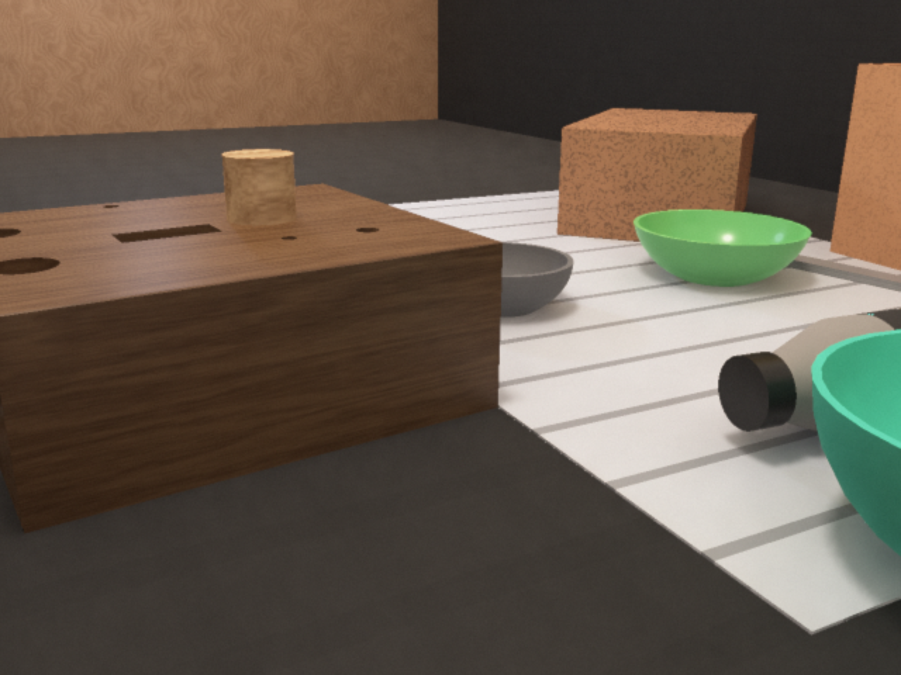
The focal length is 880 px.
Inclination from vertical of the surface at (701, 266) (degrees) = 38
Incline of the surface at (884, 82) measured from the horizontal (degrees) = 90
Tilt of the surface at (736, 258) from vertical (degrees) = 26
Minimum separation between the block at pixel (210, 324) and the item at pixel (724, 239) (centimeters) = 19.9
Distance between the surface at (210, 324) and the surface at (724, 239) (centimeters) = 43.9
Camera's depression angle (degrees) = 19
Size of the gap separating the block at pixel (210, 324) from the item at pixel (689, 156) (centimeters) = 26.1
